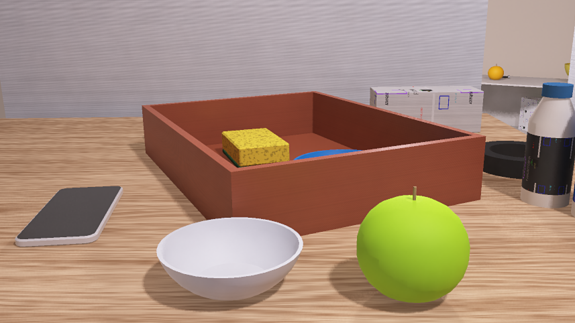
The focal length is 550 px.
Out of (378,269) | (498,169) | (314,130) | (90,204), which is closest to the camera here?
(378,269)

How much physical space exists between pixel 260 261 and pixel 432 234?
0.511 ft

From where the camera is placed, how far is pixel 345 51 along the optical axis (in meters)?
1.19

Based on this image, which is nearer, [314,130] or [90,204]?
[90,204]

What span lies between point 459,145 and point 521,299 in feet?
0.72

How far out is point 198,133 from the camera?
2.876 ft

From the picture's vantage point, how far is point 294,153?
834mm

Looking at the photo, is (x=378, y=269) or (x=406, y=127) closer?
(x=378, y=269)

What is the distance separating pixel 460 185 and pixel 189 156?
0.997 ft

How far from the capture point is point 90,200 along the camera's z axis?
0.62 m

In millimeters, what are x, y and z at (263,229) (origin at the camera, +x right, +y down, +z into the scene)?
(-21, 60, 482)

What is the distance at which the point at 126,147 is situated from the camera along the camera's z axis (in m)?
0.89

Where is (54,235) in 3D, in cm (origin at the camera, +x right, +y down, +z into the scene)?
(-22.3, 7.1, 52.4)

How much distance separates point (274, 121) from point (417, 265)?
581 mm

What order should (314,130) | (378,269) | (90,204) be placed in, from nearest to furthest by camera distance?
(378,269) < (90,204) < (314,130)

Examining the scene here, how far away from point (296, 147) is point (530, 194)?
367mm

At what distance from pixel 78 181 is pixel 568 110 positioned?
0.59 meters

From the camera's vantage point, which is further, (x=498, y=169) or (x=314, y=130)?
(x=314, y=130)

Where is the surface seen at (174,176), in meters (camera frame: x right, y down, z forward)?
(-0.142, 0.019, 0.694)

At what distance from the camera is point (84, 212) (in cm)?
58.3

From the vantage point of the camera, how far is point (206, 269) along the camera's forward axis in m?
0.46

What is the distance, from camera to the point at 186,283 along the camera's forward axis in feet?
1.30

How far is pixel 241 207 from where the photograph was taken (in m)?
0.50
